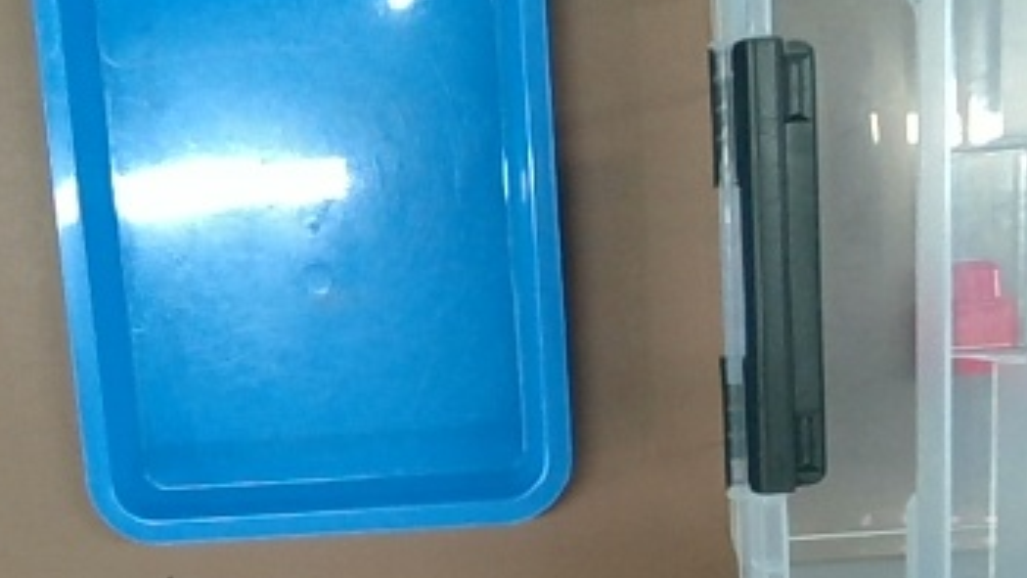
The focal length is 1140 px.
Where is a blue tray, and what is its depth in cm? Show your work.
Position in the image: (303, 124)
Edge pixels: (61, 233), (555, 195)
Span in the image = sqrt((555 - 61)**2 + (233 - 195)**2) = 495 px
Actual span ~ 26.1 cm
Distance from the camera = focal length * actual span / span in the image = 1140 * 26.1 / 495 = 60.1 cm
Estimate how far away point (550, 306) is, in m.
0.600
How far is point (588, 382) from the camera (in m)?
0.628
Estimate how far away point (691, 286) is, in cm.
61.8
